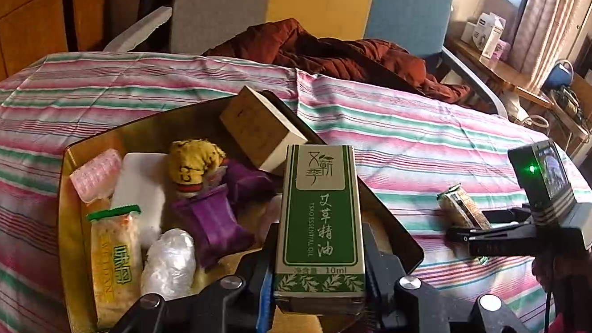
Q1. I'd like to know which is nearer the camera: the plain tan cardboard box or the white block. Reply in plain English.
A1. Comparing the plain tan cardboard box with the white block, the nearer to the camera is the white block.

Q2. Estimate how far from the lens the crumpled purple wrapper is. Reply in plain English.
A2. The crumpled purple wrapper appears at a camera distance of 21.4 centimetres.

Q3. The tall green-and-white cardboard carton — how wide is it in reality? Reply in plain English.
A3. The real-world width of the tall green-and-white cardboard carton is close to 3.1 centimetres.

